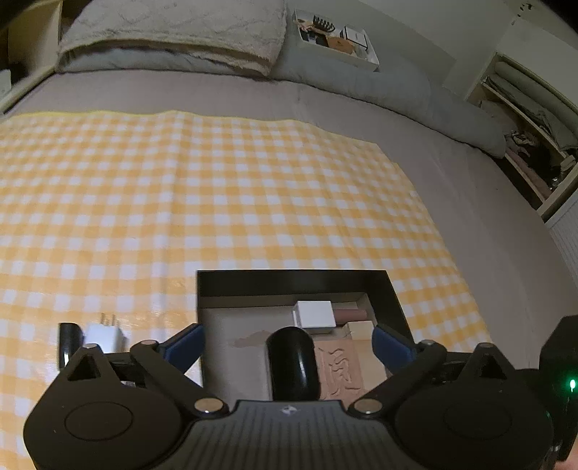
Relative to the camera, the spot at pixel 165,109 is deeper than the spot at pixel 353,265 by 0.111 meters.
Ranking the spot at pixel 116,111 and the spot at pixel 130,285 by depth, the farther comes out as the spot at pixel 116,111.
The spot at pixel 459,207 sits deeper in the scene than the spot at pixel 286,337, by 0.383 meters.
The straight-line distance between the spot at pixel 130,285 and the spot at pixel 116,111 is 0.446 meters.
The spot at pixel 218,309 and the spot at pixel 165,109 sit about 0.490 meters from each other.
